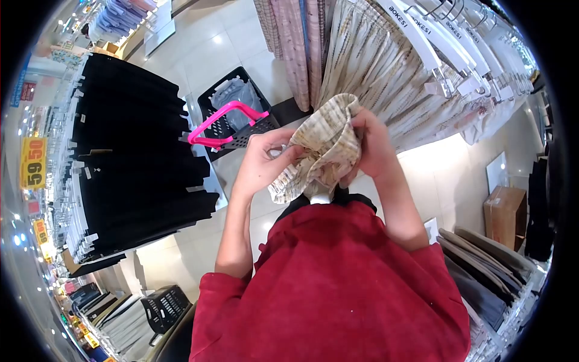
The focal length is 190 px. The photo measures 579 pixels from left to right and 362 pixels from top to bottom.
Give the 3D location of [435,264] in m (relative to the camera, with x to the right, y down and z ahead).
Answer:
(0.254, 0.129, 0.199)

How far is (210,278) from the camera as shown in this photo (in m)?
0.300

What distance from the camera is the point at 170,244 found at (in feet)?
5.594

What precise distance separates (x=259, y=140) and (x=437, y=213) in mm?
1798

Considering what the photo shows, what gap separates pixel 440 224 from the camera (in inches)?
46.96

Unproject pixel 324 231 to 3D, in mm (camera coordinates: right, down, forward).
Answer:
(97, 99, 380)

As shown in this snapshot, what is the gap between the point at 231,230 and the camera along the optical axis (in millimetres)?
313

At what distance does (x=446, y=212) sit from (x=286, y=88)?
1846 millimetres

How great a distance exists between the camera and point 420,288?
176mm

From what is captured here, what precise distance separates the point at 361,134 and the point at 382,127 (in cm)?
3.7

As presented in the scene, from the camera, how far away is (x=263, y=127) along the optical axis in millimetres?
1034

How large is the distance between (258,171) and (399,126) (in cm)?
44.9

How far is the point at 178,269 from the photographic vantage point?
5.819 feet

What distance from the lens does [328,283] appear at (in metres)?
0.244

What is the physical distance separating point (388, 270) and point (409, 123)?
0.389 metres

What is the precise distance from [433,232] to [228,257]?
171.0 centimetres

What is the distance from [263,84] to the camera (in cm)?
141.2

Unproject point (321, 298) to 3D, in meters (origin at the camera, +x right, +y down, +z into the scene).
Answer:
(0.060, 0.160, 0.221)
